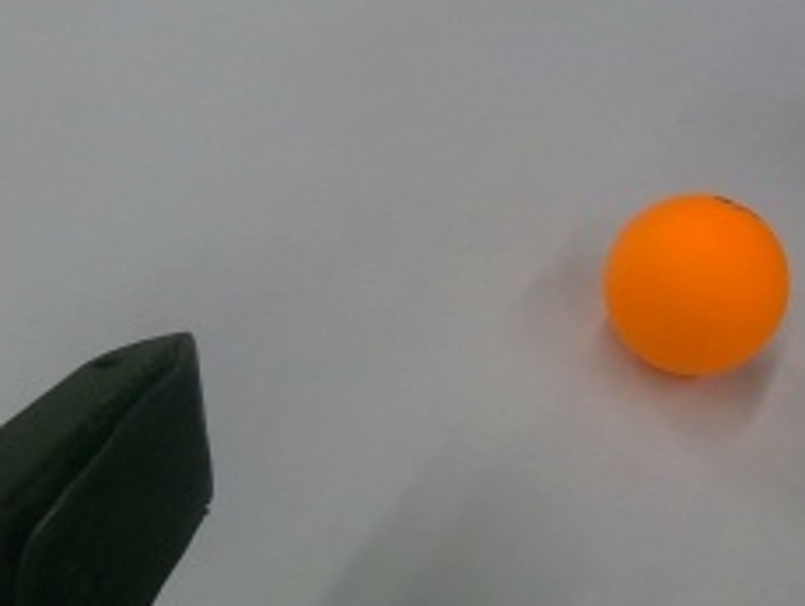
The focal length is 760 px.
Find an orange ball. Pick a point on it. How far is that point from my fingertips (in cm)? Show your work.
Where the fingertips would meet: pixel (541, 366), depth ≈ 11.4 cm
Orange ball: pixel (694, 271), depth ≈ 15.5 cm
Forward = object depth - fingertip depth = 15.5 - 11.4 = 4.1 cm
Right of the fingertips ≈ 3.5 cm
Down from the fingertips ≈ -1.7 cm
Straight-line distance = √(forward² + right² + down²) = √(4.1² + 3.5² + (-1.7)²) = 5.7 cm
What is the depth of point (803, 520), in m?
0.159
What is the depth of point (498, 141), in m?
0.234
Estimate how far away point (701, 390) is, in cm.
17.9
